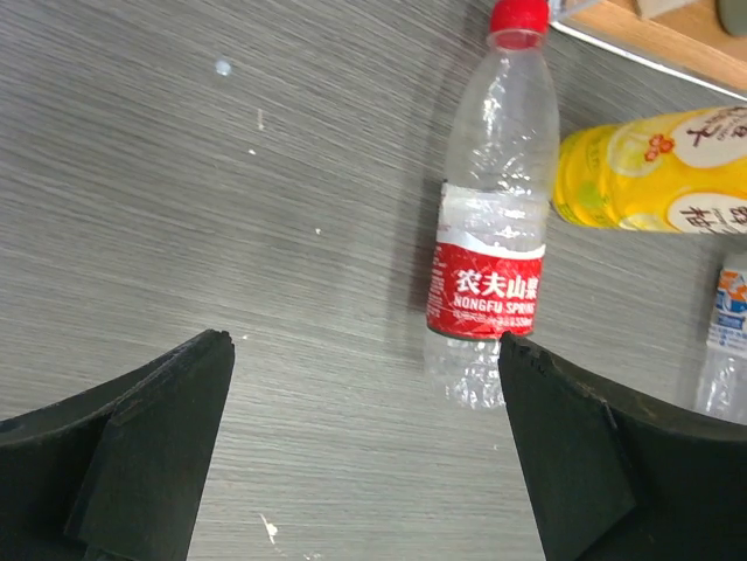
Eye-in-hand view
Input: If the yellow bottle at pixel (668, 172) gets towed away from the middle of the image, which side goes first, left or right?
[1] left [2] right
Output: [2]
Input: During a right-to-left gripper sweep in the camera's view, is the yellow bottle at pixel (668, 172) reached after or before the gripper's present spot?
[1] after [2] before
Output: [2]
